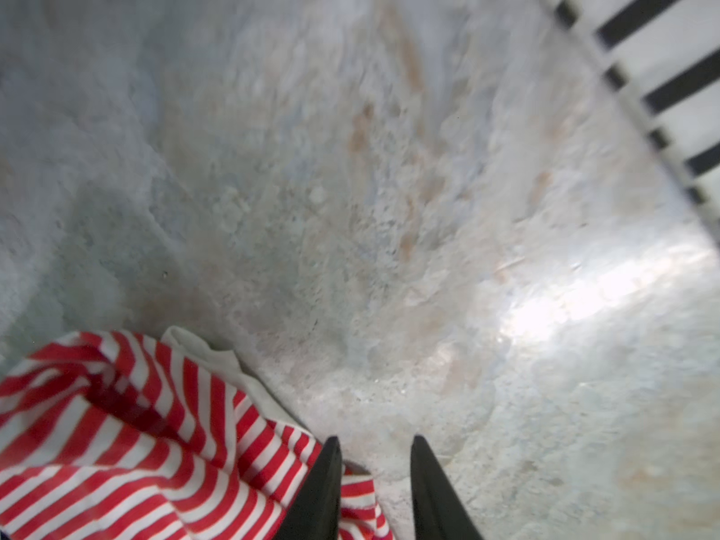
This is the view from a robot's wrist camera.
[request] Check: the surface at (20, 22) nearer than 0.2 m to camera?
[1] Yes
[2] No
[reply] [1]
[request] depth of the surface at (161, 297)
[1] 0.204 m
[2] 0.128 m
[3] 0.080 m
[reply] [2]
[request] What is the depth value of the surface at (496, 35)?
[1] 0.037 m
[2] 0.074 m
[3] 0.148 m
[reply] [2]
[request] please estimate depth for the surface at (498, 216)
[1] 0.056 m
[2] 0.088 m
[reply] [2]
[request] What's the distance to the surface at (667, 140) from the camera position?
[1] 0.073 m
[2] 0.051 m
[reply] [1]
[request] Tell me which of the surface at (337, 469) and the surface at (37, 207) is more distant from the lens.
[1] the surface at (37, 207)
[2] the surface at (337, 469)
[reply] [1]
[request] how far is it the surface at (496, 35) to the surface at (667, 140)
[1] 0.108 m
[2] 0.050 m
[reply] [2]
